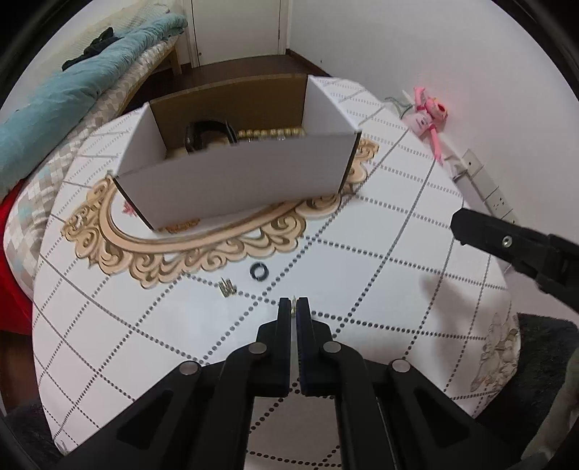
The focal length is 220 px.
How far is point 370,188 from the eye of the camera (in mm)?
204

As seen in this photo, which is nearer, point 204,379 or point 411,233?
point 204,379

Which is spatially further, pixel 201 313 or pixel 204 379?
pixel 201 313

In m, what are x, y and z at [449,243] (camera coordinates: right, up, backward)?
(0.159, 0.002, -0.182)

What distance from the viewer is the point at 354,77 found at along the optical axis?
0.950m

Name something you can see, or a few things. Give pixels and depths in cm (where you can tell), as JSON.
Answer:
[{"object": "black bangle", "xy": [206, 132]}, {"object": "dark ring", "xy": [258, 270]}, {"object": "patterned table", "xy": [380, 253], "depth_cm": 17.2}, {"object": "gold bead bracelet", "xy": [271, 132]}, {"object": "open white cardboard box", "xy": [232, 181], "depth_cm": 14.9}]

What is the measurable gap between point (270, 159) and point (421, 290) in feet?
0.510

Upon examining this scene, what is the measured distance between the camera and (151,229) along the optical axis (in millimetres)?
166

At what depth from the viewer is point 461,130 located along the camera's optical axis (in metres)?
0.516

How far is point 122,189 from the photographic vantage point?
0.387 feet

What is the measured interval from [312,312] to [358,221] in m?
0.088

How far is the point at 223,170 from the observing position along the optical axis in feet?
0.449

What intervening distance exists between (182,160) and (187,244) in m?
0.071

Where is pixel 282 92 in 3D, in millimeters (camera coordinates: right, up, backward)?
(-9, 163, -196)

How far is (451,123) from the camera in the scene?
0.547 metres

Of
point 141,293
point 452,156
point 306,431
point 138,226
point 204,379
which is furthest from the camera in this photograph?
point 452,156

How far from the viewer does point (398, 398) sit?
5.1cm

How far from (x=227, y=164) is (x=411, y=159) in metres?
0.226
